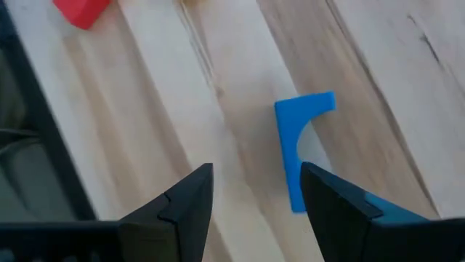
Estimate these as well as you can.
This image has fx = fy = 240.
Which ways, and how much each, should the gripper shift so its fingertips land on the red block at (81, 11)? left: 12.0 centimeters / up: 7.7 centimeters / forward: 8.7 centimeters
